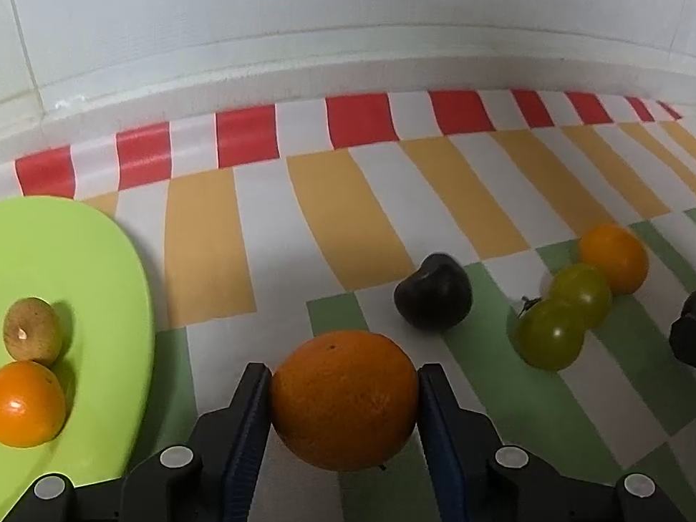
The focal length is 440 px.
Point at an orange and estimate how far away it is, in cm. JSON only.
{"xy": [346, 395], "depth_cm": 9.5}
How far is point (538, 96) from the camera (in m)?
0.312
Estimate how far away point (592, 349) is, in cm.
16.7
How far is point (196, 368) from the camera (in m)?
0.159
